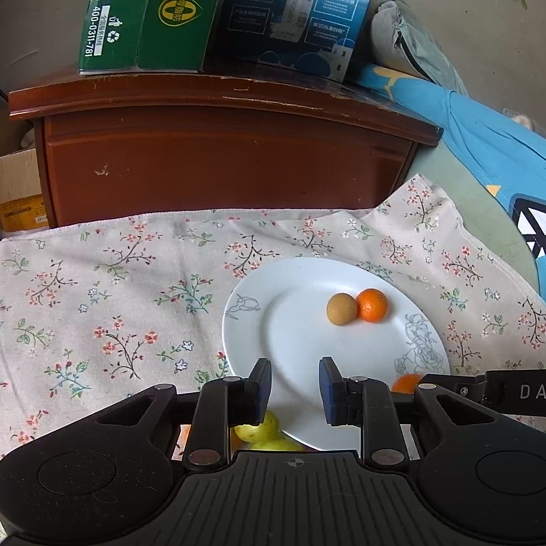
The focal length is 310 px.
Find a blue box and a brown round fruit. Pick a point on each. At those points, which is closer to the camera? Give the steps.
Blue box: pixel (296, 33), depth ≈ 38.3 cm
Brown round fruit: pixel (341, 308), depth ≈ 26.9 cm
Comparison: 26.9 < 38.3
Answer: brown round fruit
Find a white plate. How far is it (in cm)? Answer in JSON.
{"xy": [296, 336], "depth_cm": 25.6}
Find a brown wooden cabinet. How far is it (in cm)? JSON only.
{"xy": [221, 151], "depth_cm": 29.0}
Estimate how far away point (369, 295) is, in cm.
28.2
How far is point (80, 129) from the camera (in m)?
0.21
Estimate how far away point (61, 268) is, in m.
0.24
